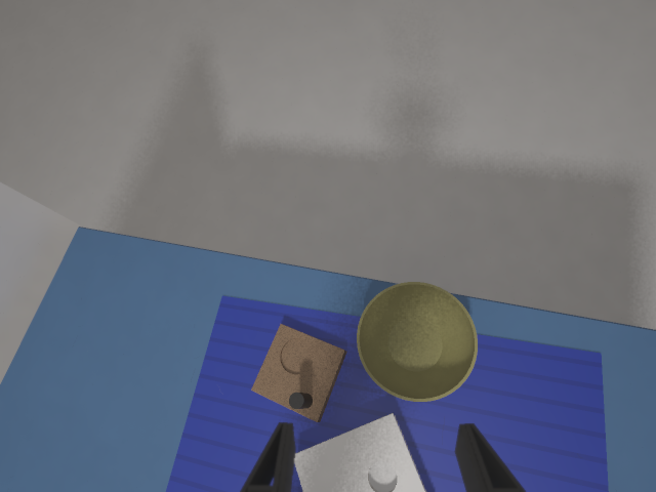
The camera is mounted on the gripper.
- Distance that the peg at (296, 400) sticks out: 0.038 meters
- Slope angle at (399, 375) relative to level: 44 deg
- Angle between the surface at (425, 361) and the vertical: 90 deg
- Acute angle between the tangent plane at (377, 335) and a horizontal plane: 45 deg
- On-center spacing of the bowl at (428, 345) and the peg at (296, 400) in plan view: 0.129 meters
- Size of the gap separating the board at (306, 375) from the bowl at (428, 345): 0.025 meters
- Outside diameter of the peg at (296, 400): 0.015 meters
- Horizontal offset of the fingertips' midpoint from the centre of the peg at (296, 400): 0.094 meters
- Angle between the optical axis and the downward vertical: 25 deg
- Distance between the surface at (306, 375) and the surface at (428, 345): 0.134 meters
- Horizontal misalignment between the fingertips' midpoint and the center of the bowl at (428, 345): 0.074 meters
